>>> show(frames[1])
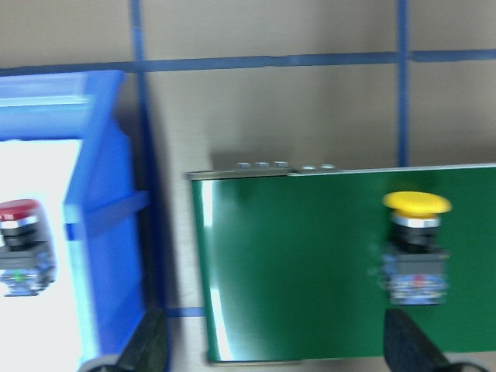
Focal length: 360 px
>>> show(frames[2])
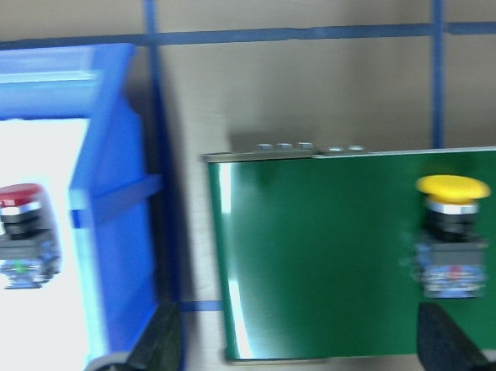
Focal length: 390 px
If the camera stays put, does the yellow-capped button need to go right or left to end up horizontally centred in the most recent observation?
left

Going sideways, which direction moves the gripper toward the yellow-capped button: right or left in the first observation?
right

